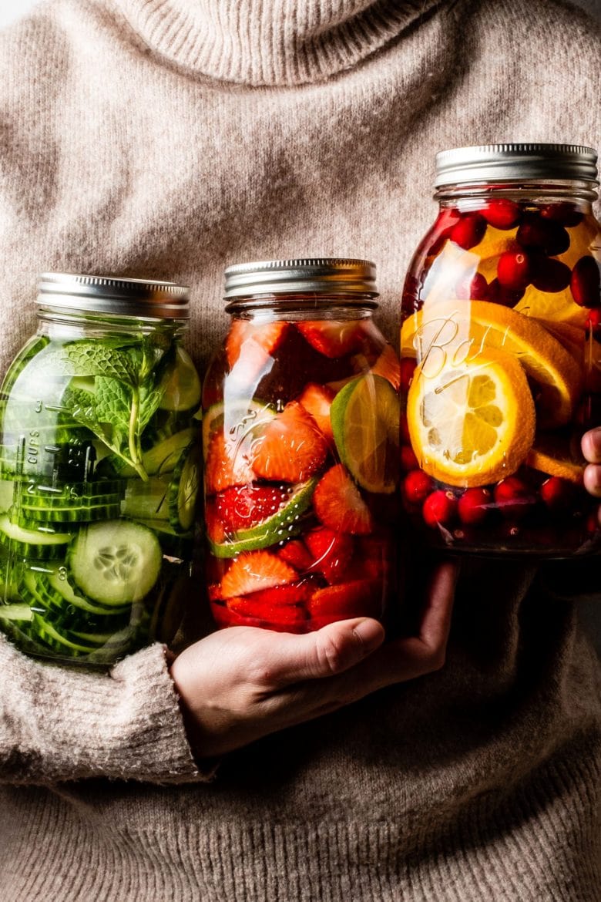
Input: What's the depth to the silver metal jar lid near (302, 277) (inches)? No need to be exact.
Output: Depth: 27 in.
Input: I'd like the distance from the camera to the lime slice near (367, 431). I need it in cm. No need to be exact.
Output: Roughly 68 cm.
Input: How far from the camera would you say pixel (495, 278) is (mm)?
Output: It's roughly 653 mm from the lens.
